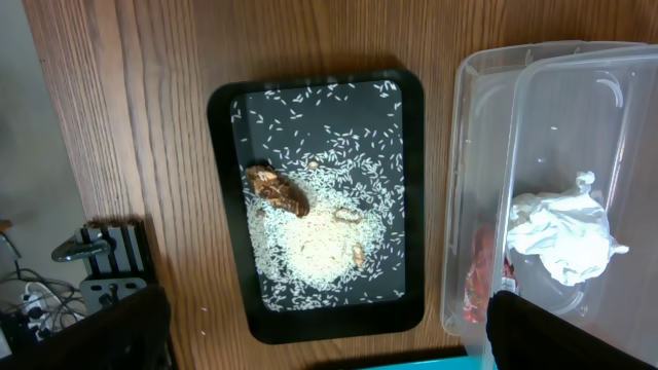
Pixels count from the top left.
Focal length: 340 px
- How far from the camera would you say the point at (366, 33) is in cm?
- Close to 30 centimeters.
- Which lies at a shorter distance from the camera: the point at (233, 321) or the point at (414, 91)?
- The point at (414, 91), I think.
- Given the point at (256, 333) and the point at (520, 63), return the one farther from the camera.
- The point at (256, 333), by depth.
- Please tell me the depth of the point at (360, 42) as seen from the camera. In cm, please.
- Around 31 centimeters.
